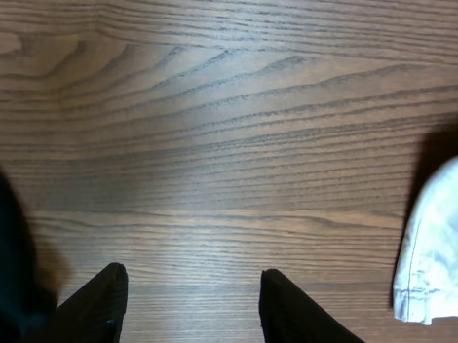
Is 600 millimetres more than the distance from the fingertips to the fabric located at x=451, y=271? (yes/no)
yes
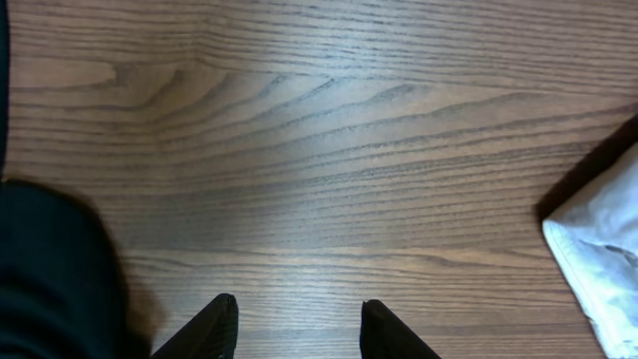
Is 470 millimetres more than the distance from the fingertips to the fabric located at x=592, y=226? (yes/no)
yes
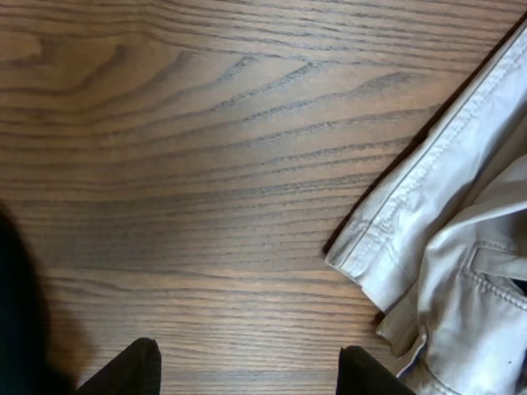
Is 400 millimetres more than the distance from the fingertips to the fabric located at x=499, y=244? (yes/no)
yes
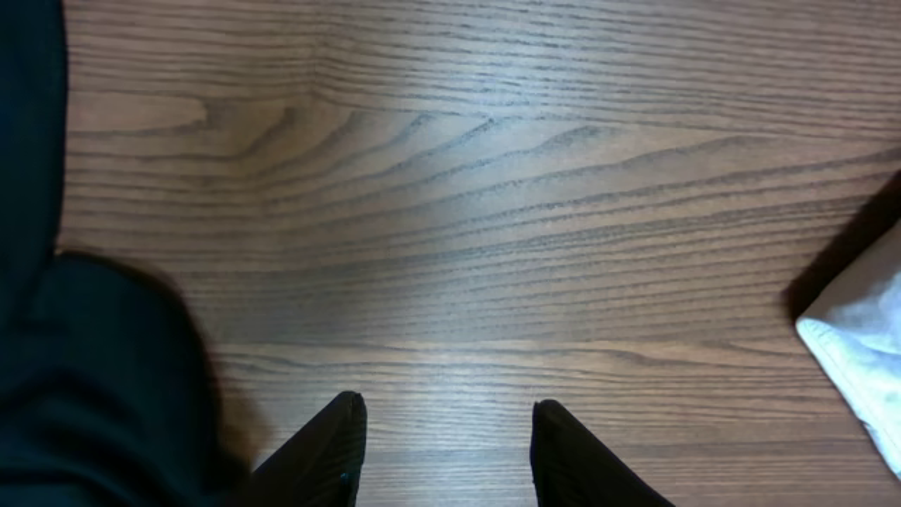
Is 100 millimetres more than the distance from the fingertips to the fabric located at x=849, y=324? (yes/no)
no
